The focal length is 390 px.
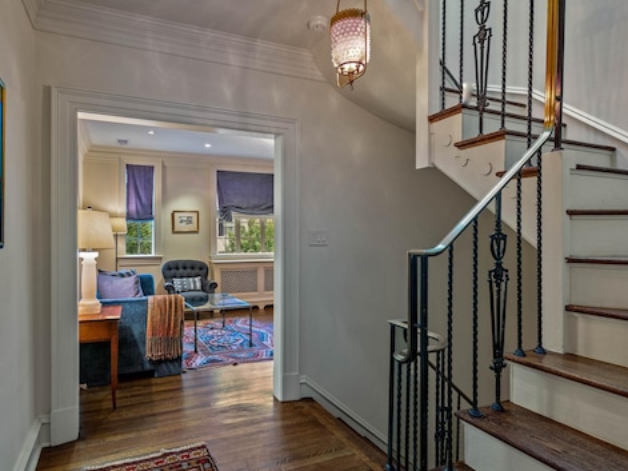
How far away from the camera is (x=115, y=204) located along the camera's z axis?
5892mm

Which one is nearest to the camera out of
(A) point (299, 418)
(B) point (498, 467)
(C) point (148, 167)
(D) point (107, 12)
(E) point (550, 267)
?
(B) point (498, 467)

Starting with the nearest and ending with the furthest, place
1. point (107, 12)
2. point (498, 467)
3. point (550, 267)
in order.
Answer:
point (498, 467), point (550, 267), point (107, 12)

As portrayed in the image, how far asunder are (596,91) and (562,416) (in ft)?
6.45

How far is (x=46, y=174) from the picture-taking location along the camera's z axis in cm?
216

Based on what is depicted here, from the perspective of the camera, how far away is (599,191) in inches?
73.7

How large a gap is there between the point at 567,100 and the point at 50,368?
3.62m

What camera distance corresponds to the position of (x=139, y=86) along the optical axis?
2.43 m

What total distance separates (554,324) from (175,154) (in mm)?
5980

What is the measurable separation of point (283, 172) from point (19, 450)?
88.3 inches

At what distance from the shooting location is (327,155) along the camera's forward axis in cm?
308

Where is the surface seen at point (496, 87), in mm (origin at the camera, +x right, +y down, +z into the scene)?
(1334, -1097, 2995)

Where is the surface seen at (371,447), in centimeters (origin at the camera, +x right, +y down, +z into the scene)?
(34, 132, 246)

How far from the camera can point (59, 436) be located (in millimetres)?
2198

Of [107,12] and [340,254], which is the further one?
[340,254]

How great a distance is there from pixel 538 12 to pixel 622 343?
7.44ft

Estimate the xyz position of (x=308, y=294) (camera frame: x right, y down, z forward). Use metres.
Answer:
(-0.06, 0.46, 3.02)

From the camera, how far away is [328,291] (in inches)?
122

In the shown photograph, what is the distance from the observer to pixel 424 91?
2.25 meters

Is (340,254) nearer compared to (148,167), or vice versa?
(340,254)

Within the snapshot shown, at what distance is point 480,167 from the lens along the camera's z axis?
2026 mm

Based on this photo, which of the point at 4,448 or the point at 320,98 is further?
the point at 320,98

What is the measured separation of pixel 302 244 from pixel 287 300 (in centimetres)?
44
